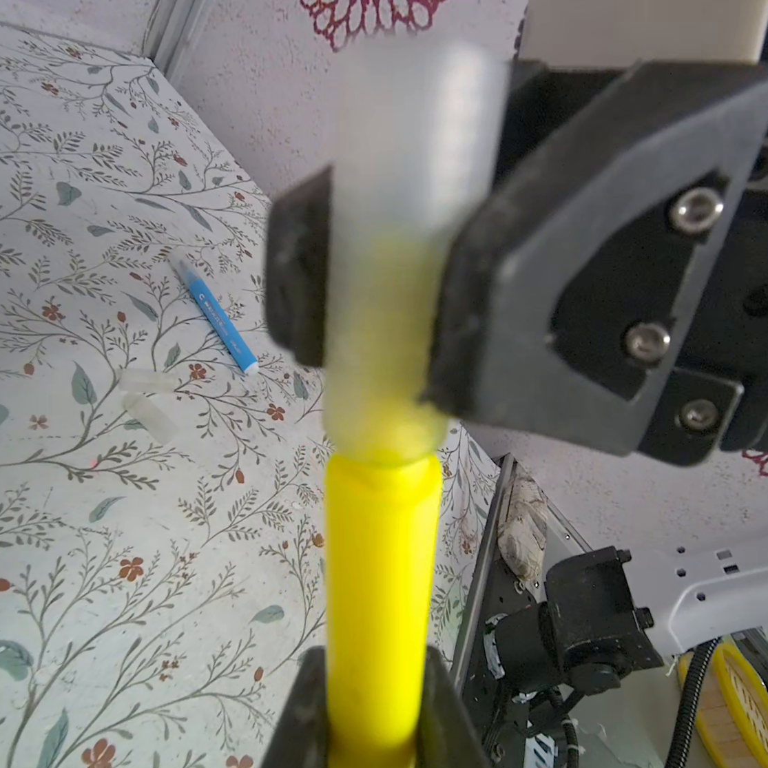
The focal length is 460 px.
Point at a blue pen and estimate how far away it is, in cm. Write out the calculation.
Location: (214, 315)
Edge pixels: (174, 253), (252, 369)
Apparent span = √((252 − 174)² + (369 − 253)²) = 140 px
Real span ≈ 12.9 cm
Depth = focal length × real span ÷ apparent span = 460 × 12.9 ÷ 140 = 42.4 cm
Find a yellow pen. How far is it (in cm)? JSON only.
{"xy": [379, 608], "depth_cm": 6.1}
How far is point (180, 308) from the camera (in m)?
0.399
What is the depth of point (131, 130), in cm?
48.3
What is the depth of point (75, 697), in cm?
22.3
